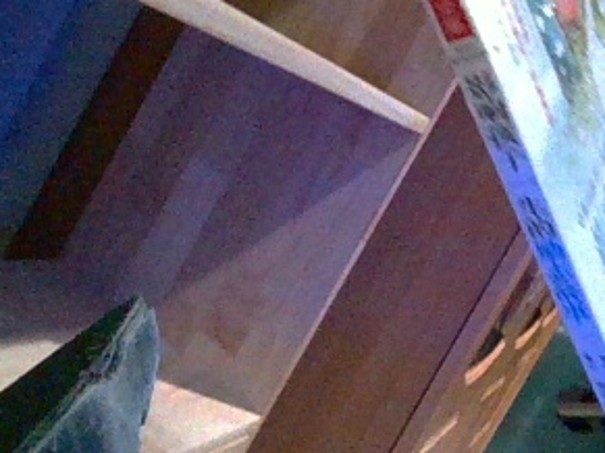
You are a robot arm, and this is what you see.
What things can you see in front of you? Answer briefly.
Wooden shelving, a box or book with a printed edge, and a grey-green object at the lower left
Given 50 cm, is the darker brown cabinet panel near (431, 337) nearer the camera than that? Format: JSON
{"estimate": false}
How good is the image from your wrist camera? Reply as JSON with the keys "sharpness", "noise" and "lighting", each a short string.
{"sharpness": "soft and blurry", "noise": "grainy", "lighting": "uneven, with shadow across the wood and brighter patches"}
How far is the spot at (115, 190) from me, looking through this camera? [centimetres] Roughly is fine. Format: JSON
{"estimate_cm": 89}
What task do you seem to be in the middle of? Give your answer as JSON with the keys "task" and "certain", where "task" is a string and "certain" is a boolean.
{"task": "possibly handling a printed box or book near a wooden shelf", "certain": false}
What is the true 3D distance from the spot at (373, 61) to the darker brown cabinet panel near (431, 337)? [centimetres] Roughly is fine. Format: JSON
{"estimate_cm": 31}
